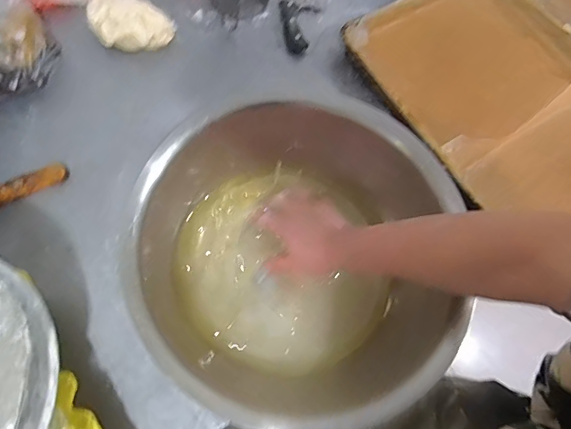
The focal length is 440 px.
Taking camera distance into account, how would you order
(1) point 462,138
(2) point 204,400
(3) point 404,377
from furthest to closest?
(1) point 462,138 → (3) point 404,377 → (2) point 204,400

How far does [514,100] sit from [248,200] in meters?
0.526

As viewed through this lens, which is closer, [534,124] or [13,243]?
[13,243]

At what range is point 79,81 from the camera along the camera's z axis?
2.353 feet

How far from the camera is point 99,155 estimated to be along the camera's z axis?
68.1 cm

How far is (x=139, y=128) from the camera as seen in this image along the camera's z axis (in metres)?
0.712

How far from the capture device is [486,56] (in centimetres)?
82.5

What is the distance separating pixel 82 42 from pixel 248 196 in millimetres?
411

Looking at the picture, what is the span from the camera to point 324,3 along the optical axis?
33.10 inches

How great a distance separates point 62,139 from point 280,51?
0.405 meters

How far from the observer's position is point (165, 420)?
22.63 inches

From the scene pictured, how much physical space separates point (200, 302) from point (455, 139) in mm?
506

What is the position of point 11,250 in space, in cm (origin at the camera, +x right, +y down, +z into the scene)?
(-40.0, 5.3, 62.5)

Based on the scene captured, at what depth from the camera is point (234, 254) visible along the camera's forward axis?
639 millimetres

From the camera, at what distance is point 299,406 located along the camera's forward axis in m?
0.576

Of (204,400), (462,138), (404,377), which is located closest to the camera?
(204,400)

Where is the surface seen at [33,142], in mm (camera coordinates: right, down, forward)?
(-401, -115, 679)

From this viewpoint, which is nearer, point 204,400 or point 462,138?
point 204,400

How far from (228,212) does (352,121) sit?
0.729ft

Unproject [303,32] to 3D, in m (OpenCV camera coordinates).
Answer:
(0.032, -0.343, 0.822)

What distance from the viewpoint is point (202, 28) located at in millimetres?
783

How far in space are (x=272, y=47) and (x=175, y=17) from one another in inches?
7.52

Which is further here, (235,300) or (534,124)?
(534,124)
